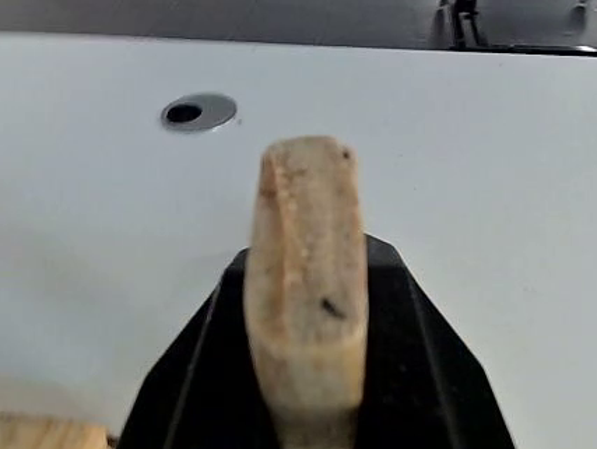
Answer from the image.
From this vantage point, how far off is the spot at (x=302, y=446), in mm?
67 millimetres or so.
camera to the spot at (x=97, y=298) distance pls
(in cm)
It's 20.3 centimetres away.
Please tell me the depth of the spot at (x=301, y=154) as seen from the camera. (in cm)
Around 7.0 centimetres.
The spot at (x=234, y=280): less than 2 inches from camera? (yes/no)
no
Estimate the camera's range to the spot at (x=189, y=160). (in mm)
About 274 millimetres.
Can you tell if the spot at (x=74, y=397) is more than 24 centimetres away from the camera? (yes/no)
no
